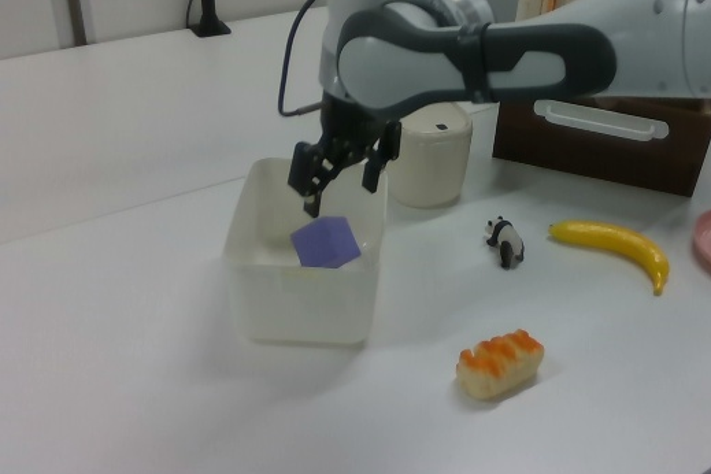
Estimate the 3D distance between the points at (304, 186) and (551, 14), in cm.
38.1
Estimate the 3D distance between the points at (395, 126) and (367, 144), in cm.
4.8
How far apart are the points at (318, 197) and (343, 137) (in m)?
0.089
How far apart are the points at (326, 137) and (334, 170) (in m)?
0.041
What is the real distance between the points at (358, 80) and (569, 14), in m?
0.192
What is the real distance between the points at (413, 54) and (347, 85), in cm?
7.4
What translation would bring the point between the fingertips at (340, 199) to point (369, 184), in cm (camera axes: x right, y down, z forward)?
3.3, -1.9, 2.2
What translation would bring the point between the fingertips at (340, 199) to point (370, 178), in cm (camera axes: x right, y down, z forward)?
3.5, -2.5, 1.6
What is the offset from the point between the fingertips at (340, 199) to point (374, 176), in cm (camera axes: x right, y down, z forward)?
4.1, -2.8, 0.8
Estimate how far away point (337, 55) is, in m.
0.740
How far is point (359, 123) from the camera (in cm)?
90.2
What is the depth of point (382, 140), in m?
1.020
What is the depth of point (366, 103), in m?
0.742
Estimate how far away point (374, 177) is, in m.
1.025
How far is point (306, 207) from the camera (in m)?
0.975
